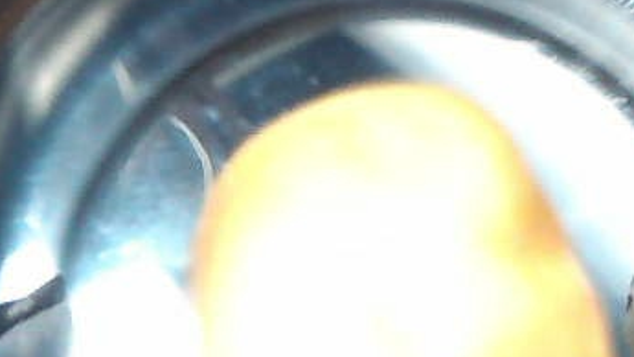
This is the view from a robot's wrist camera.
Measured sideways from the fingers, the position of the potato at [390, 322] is 5 millimetres right.
